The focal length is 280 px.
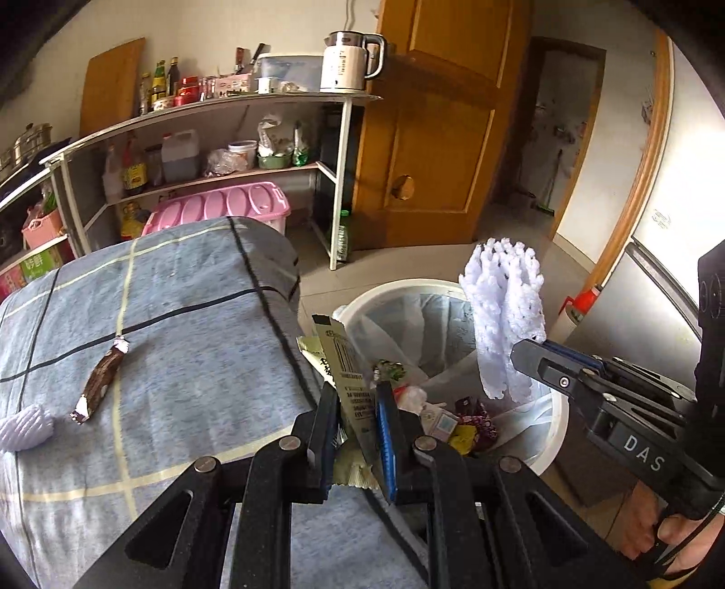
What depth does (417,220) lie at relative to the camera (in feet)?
4.323

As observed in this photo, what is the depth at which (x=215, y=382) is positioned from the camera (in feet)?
0.626

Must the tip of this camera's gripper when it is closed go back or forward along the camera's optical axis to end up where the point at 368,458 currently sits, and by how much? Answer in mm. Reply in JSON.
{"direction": "back", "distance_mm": 39}

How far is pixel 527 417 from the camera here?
24.7cm

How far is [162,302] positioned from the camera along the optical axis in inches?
9.46

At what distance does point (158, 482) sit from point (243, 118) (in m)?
1.347

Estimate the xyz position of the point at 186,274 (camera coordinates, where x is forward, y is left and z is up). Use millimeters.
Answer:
(280, 203, 50)

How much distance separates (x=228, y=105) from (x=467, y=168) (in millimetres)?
1118

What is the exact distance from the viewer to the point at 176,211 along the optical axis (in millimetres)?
826

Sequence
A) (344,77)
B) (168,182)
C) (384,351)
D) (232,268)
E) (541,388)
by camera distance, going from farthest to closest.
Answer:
1. (168,182)
2. (344,77)
3. (384,351)
4. (232,268)
5. (541,388)

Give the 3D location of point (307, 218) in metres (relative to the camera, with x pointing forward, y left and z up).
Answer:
(1.399, 0.275, 0.523)

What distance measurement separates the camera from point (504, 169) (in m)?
2.245

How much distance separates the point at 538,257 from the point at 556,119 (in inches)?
83.11

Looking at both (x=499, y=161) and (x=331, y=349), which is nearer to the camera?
(x=331, y=349)

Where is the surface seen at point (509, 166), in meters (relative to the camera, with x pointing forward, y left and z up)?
(2.245, -1.540, 1.539)

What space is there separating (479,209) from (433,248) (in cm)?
37.2

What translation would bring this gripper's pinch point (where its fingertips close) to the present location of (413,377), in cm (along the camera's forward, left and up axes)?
(24.9, -7.6, -5.0)

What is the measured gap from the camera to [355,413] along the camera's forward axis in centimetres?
10.2

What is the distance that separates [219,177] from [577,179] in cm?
251.4

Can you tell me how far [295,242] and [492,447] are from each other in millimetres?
1248

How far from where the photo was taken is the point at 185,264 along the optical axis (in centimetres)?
29.2

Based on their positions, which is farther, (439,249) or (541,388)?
(439,249)

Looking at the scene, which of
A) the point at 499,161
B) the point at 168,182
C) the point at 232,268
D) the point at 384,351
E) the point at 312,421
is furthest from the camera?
the point at 499,161

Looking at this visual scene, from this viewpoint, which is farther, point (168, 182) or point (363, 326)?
point (168, 182)

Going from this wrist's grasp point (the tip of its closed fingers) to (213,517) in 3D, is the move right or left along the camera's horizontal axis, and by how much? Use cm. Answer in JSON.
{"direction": "left", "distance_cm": 3.7}

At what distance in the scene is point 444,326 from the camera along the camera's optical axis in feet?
1.144

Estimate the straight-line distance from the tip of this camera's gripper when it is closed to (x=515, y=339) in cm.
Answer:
9.0
